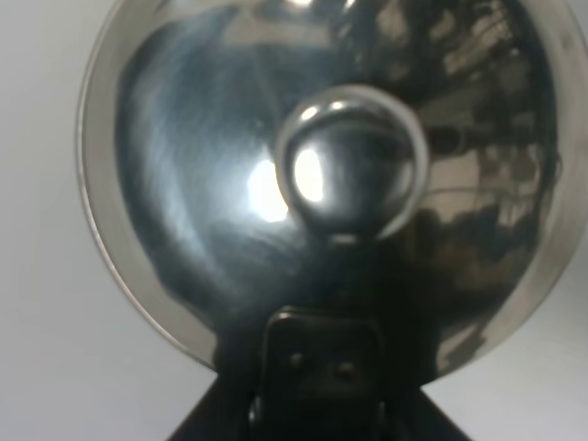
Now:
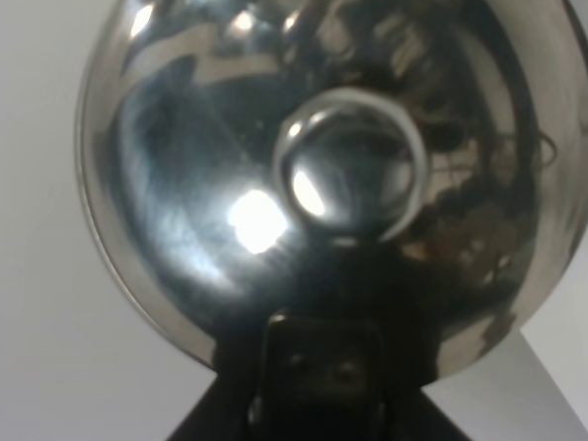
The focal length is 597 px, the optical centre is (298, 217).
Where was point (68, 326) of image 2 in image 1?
out of view
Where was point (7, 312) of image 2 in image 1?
out of view
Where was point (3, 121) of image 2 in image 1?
out of view
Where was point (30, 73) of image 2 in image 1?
out of view
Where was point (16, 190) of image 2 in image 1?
out of view
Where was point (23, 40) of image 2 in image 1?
out of view
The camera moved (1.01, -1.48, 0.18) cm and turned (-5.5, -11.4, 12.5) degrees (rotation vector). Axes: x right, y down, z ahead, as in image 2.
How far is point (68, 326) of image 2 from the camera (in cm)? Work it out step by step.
In image 1: out of view, so can't triangulate
Depth ≈ 27.9 cm
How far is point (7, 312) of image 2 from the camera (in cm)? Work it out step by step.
In image 1: out of view, so can't triangulate
Depth ≈ 27.5 cm
